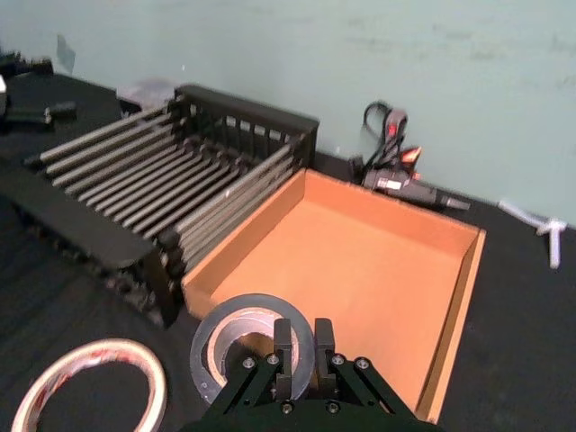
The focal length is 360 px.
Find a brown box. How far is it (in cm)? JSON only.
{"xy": [373, 263], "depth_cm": 35.3}
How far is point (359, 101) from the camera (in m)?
0.45
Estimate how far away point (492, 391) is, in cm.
25.8
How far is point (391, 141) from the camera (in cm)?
41.9
